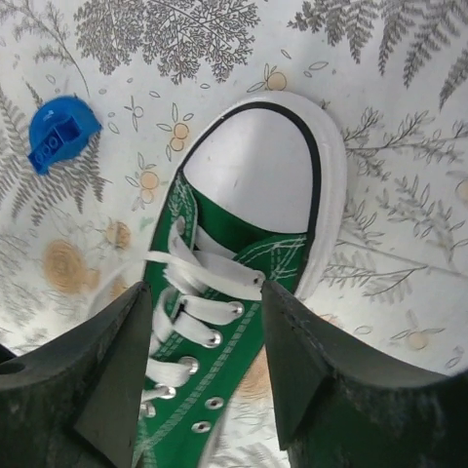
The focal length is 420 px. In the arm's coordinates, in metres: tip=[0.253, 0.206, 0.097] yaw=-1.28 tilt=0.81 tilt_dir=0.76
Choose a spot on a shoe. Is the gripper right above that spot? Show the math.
Shoe: at (248, 226)
Where the gripper would land: (248, 264)
Offset right in the image ≈ -0.002 m
Offset up in the image ≈ 0.016 m
Image right, in the arm's axes = (cos(yaw), sin(yaw)) = (cos(-1.28), sin(-1.28)) = (0.287, -0.958)
Image up, in the arm's axes = (-sin(yaw), cos(yaw)) = (0.958, 0.287)
Move = offset right * image right + offset up * image up = -0.002 * (0.287, -0.958) + 0.016 * (0.958, 0.287) = (0.015, 0.007) m
Goal = tip + move = (0.253, 0.206) + (0.015, 0.007) = (0.268, 0.213) m
Distance to move = sqrt(0.015^2 + 0.007^2) = 0.017 m
Lined up (within 0.02 m)? 0.017 < 0.02, so yes
